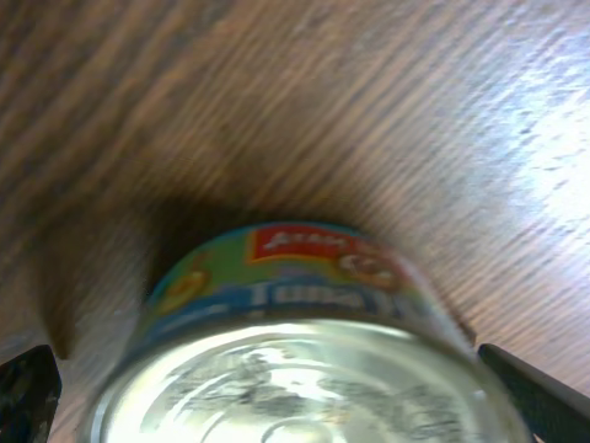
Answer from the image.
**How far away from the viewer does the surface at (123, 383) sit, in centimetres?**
It's 6.2 cm away.

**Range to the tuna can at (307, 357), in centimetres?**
About 6.2 cm from the camera.

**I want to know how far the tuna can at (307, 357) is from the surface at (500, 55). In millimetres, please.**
That's roughly 61 mm.

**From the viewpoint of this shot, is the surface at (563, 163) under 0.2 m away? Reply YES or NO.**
YES

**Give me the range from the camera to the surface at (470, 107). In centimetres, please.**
About 7.5 cm.

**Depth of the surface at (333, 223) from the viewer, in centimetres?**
It's about 8.4 cm away.

